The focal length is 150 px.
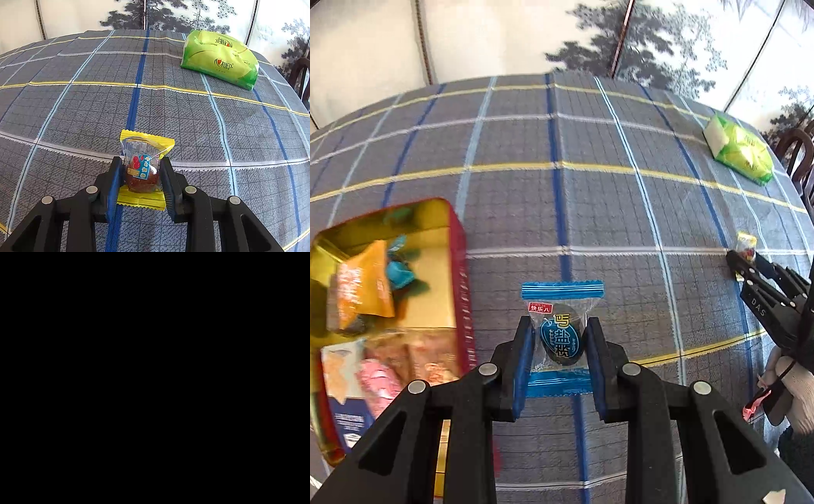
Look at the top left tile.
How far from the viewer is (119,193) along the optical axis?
10.4cm

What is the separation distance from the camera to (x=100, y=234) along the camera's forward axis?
0.087m

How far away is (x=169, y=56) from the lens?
266mm

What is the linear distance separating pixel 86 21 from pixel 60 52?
321mm

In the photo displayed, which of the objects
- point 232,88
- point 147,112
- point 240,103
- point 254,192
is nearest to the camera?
point 254,192

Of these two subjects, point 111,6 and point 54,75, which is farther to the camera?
point 111,6

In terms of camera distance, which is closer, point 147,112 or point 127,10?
point 147,112

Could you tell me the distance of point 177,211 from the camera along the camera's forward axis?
6.6 cm

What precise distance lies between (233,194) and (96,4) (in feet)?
2.188

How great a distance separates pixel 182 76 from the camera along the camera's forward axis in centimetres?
22.4

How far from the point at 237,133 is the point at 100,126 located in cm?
15.6

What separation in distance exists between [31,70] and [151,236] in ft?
1.172

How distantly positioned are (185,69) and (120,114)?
14.5 cm

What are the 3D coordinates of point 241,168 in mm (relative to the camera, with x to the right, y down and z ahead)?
(90, 44, 133)

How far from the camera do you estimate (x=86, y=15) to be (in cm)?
43.7

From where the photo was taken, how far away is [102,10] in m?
0.426

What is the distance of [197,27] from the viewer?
50.0cm

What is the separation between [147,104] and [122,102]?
0.031 metres

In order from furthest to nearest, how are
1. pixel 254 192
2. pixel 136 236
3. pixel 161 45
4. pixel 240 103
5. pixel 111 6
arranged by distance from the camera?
pixel 111 6
pixel 161 45
pixel 240 103
pixel 254 192
pixel 136 236

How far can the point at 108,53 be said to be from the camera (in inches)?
10.39

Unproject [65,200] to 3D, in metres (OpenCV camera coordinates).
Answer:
(-0.048, 0.042, 0.065)

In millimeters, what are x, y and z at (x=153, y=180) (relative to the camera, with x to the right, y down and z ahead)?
(0, 37, 99)

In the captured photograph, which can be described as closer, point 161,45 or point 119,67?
point 119,67
